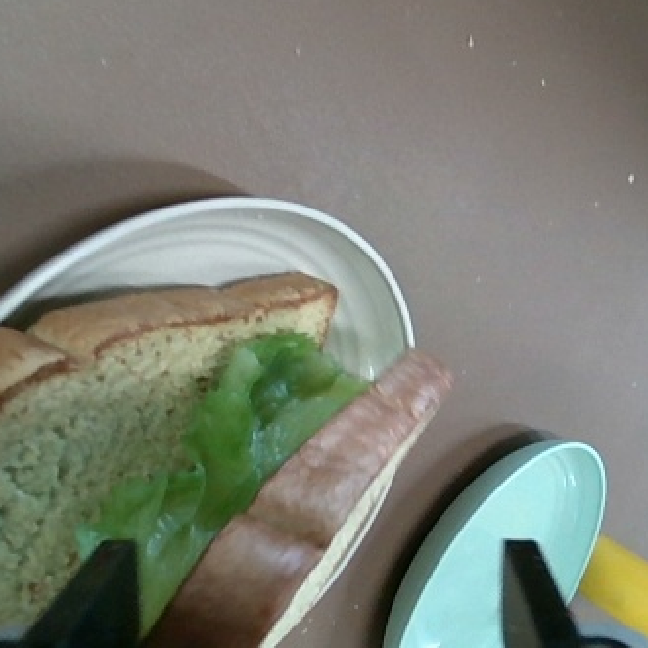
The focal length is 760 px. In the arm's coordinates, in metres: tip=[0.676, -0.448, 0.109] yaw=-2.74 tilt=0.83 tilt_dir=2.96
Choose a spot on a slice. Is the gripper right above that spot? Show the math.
Slice: at (30, 423)
Where the gripper would land: (149, 410)
Error right in the image ≈ -0.032 m
Error up in the image ≈ 0.017 m
Image right, in the arm's axes = (cos(yaw), sin(yaw)) = (cos(-2.74), sin(-2.74)) = (-0.920, -0.391)
Image up, in the arm's axes = (-sin(yaw), cos(yaw)) = (0.391, -0.920)
Move = error right × image right + error up × image up = -0.032 × (-0.920, -0.391) + 0.017 × (0.391, -0.920) = (0.036, -0.003) m
Goal = tip + move = (0.676, -0.448) + (0.036, -0.003) = (0.712, -0.451) m
Distance to move = √(0.036² + (-0.003)²) = 0.036 m
Lined up (within 0.02 m)? 0.036 ≥ 0.02, so no
